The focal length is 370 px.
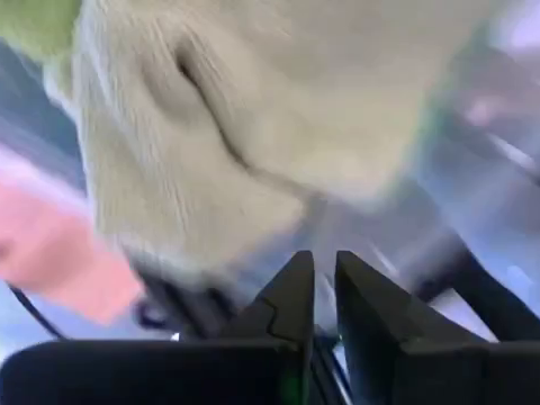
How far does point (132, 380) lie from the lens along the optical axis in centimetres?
3.6

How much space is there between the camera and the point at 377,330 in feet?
0.21

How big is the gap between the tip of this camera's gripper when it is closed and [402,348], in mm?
53

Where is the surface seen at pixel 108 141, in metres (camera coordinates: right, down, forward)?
(-0.055, -0.021, 0.129)

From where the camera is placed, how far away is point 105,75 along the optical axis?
0.12m

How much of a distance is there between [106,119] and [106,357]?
0.11 meters

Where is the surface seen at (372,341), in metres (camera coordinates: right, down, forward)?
(0.020, 0.026, 0.068)

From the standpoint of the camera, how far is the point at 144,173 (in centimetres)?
13.4

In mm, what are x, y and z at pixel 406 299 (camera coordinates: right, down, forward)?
(28, 20, 72)

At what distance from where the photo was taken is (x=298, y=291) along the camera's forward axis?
3.03 inches

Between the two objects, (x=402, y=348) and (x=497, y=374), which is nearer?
(x=497, y=374)

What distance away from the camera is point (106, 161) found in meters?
0.13

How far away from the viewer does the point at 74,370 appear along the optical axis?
0.117 ft

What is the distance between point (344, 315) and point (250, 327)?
1.28 inches

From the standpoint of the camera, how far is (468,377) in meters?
0.04

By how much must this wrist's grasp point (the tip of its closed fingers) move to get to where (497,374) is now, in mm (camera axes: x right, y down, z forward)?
(5, -3, -74)

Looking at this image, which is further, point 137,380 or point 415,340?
point 415,340

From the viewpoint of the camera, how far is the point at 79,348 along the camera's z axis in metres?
0.04

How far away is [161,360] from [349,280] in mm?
56

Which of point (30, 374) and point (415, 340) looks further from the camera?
point (415, 340)

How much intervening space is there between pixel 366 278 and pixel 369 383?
0.074 feet
